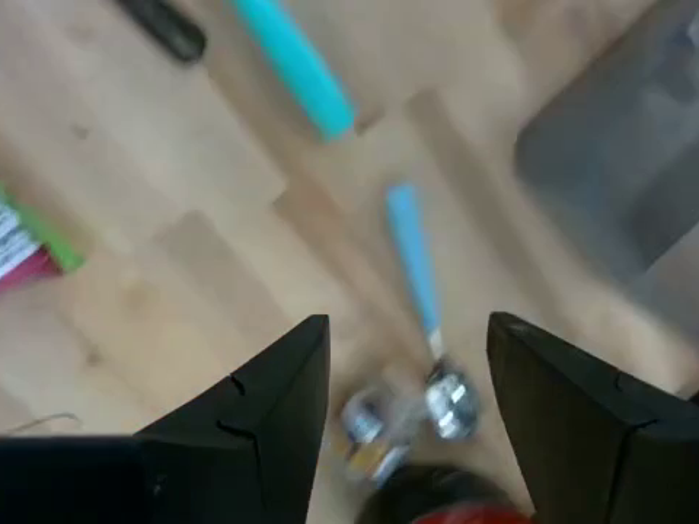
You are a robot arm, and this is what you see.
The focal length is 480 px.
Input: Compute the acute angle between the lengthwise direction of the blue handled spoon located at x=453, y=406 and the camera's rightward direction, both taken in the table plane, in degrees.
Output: 71
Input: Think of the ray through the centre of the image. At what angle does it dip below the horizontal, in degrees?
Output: 72
